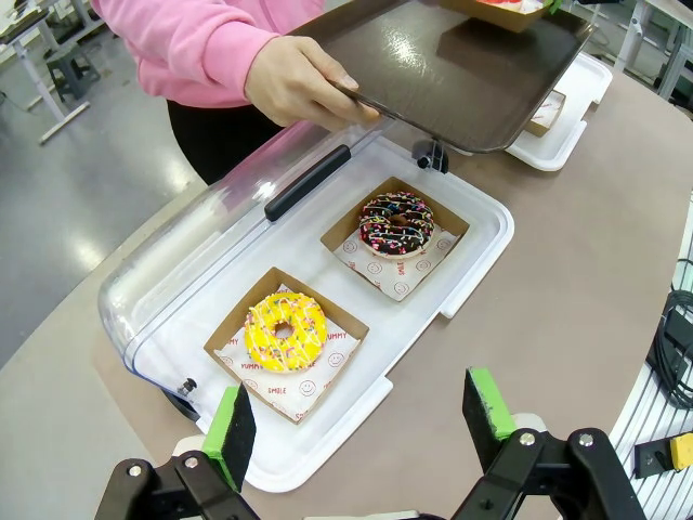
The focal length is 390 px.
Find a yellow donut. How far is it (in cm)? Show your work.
Position in the image: (295, 311)
Edges: (245, 332), (326, 332)
Size in pixels = 326 − 245 = 81 px
Actual size ≈ 9.1 cm
Depth = focal length × actual size / size in pixels = 390 × 9.1 / 81 = 43.8 cm
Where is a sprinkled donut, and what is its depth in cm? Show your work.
Position in the image: (395, 226)
Edges: (360, 224), (433, 224)
Size in pixels = 433 − 360 = 73 px
Actual size ≈ 9.1 cm
Depth = focal length × actual size / size in pixels = 390 × 9.1 / 73 = 48.6 cm
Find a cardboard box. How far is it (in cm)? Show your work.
Position in the image: (275, 276)
Edges: (237, 304), (335, 379)
Size in pixels = √((335 − 237)² + (379 − 304)²) = 123 px
Actual size ≈ 14.2 cm
Depth = focal length × actual size / size in pixels = 390 × 14.2 / 123 = 45.0 cm
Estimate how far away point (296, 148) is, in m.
0.356
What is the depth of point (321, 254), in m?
0.503
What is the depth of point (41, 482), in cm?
111.2
